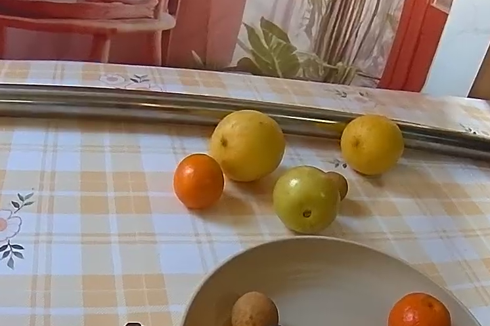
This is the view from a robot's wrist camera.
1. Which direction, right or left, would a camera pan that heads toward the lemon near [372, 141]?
Right.
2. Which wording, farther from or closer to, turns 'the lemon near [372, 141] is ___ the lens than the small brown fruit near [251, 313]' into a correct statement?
Farther from.
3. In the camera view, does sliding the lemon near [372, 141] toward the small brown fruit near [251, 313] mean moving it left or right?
Left.
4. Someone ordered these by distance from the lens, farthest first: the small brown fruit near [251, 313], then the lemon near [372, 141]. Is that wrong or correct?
Wrong.
